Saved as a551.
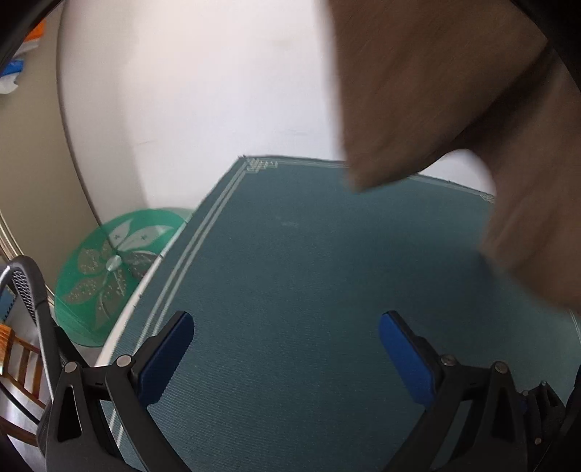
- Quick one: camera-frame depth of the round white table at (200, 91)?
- 0.416 meters.
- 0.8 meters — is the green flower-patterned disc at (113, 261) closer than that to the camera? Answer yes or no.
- Yes.
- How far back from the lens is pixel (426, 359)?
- 0.065 meters.
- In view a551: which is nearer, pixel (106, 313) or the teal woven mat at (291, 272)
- The teal woven mat at (291, 272).
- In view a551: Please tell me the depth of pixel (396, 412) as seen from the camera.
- 0.135 meters.
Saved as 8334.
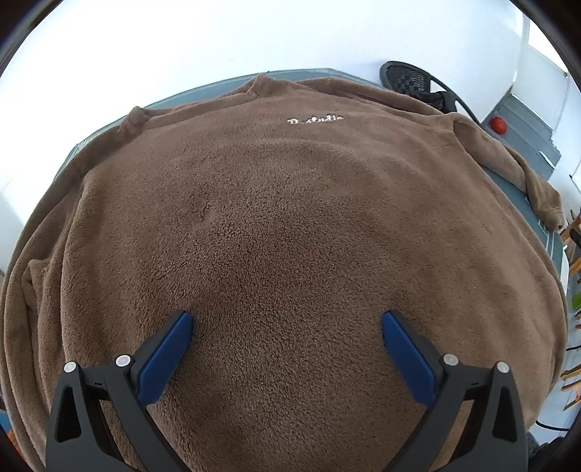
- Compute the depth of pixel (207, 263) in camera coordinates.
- 0.121 meters.
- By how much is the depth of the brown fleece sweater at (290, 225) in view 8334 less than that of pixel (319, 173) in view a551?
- 0.320 meters.
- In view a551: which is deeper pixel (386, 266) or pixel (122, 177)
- Pixel (122, 177).
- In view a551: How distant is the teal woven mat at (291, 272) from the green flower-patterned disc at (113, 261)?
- 0.524 meters.
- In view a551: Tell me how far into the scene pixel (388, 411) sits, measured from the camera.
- 0.136 meters.
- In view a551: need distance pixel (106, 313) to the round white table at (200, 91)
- 0.562 meters.
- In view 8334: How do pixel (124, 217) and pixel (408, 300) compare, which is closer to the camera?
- Pixel (408, 300).
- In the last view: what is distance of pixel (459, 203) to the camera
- 0.144 meters.
